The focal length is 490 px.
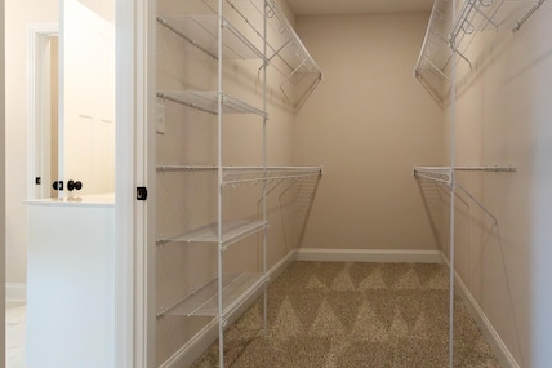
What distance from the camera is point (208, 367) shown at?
91.0 inches

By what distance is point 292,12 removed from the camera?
468cm

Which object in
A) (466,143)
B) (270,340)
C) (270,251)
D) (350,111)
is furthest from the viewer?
(350,111)

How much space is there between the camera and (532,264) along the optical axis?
183 cm

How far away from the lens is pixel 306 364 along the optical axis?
2327mm

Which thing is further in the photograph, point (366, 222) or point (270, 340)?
point (366, 222)

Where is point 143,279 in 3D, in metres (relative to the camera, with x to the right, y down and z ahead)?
(-0.51, 0.37, 1.91)

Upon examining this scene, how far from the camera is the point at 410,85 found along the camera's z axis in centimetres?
475

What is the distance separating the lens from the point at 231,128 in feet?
9.70

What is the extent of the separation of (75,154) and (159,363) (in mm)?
1228

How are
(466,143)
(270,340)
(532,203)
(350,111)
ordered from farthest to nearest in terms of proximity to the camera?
(350,111)
(466,143)
(270,340)
(532,203)

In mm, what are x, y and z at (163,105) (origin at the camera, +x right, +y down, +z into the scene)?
(-466, -326, 2022)

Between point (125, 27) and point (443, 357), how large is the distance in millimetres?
2058

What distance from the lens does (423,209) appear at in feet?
15.6

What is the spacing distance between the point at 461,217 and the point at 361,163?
166 centimetres

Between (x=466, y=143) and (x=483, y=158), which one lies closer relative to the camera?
(x=483, y=158)

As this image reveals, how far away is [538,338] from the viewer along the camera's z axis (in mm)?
1766

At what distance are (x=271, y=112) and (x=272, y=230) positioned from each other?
962 millimetres

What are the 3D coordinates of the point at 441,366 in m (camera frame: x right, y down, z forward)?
(0.77, 0.84, 2.29)

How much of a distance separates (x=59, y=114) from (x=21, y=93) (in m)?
1.25

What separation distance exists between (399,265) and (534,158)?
2.97 metres

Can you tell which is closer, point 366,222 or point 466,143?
point 466,143

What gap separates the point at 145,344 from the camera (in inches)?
75.0
